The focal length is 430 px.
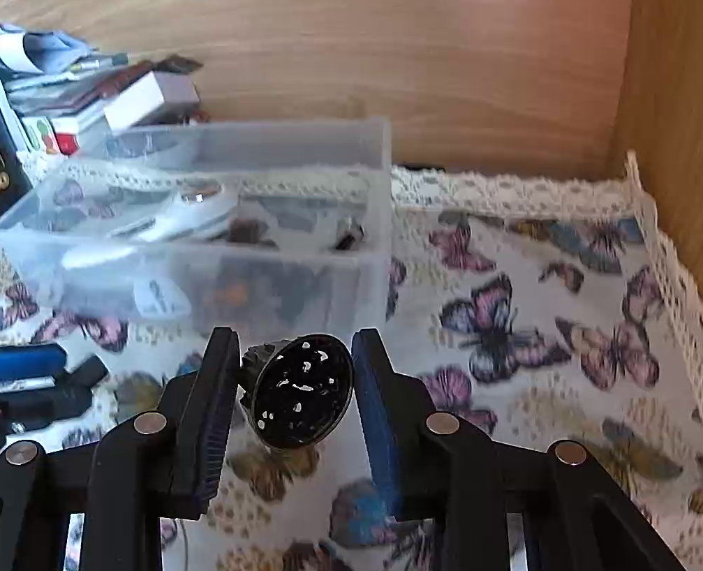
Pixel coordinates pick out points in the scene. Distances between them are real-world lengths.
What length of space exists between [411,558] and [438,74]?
368 mm

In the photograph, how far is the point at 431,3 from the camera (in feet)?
1.017

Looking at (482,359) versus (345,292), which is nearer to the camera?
(345,292)

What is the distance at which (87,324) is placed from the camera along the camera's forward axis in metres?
0.250

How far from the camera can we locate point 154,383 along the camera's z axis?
8.73 inches

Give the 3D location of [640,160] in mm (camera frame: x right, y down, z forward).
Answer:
(247, -94, 292)

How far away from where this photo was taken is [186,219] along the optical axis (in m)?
0.290

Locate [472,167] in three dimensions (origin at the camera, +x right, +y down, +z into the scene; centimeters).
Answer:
(12.4, -11.5, 41.0)

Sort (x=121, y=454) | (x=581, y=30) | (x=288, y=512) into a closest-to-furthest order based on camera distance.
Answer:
(x=121, y=454), (x=288, y=512), (x=581, y=30)

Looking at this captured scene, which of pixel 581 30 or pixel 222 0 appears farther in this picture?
pixel 222 0

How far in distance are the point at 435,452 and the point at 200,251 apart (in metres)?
0.156

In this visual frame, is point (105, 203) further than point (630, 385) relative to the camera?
Yes

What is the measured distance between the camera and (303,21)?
33.8 cm

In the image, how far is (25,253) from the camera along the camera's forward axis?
0.705ft

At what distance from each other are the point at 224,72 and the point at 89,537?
43.0cm

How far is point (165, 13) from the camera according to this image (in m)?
0.343

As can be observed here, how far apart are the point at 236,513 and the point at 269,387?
102 millimetres

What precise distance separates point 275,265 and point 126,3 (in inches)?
14.61

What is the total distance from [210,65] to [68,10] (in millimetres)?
204

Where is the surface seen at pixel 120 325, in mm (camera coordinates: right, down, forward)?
(-149, 29, 251)

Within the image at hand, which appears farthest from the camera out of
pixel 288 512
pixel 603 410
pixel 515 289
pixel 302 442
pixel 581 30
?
pixel 581 30

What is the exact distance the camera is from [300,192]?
1.178 ft

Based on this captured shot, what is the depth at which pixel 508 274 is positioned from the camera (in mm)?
281
